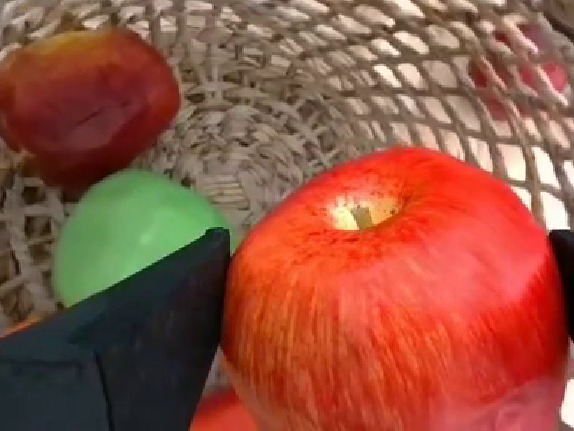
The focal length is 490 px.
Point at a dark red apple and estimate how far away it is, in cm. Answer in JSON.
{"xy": [81, 102], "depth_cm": 22.6}
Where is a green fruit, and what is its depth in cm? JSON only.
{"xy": [121, 235], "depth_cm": 20.8}
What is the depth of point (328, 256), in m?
0.086
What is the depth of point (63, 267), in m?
0.211
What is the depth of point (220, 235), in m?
0.099
